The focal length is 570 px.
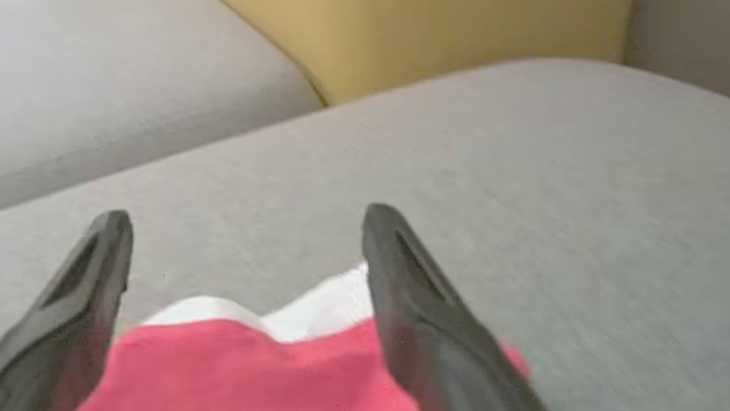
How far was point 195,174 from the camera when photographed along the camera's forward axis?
1.149 feet

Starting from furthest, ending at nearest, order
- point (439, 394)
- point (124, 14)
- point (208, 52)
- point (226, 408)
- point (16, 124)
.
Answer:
point (124, 14) → point (208, 52) → point (16, 124) → point (226, 408) → point (439, 394)

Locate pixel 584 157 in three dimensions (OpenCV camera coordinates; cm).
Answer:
(11.2, -2.6, 32.8)

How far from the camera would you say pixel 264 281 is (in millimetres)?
255

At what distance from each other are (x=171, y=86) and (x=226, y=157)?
0.22 metres

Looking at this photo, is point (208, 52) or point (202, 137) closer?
point (202, 137)

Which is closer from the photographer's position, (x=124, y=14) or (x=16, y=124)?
(x=16, y=124)

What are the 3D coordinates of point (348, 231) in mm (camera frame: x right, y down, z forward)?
(-8, 13, 282)

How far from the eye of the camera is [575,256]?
0.26m

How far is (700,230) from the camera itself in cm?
27.5

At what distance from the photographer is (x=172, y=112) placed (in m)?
0.52

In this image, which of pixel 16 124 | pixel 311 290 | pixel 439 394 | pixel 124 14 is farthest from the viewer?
pixel 124 14

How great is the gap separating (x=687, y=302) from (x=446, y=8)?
357mm

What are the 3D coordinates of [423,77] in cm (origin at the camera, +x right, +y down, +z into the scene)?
(5.2, -12.0, 55.5)

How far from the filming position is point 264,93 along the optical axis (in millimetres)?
564

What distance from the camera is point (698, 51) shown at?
60.1 cm

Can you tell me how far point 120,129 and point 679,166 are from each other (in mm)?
426

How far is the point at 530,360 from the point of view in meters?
0.22

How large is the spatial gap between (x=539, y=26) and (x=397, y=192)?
0.34m

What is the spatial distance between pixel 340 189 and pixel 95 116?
1.049 feet

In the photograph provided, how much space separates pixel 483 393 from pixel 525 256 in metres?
0.20

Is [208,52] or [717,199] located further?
[208,52]

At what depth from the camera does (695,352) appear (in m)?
0.22
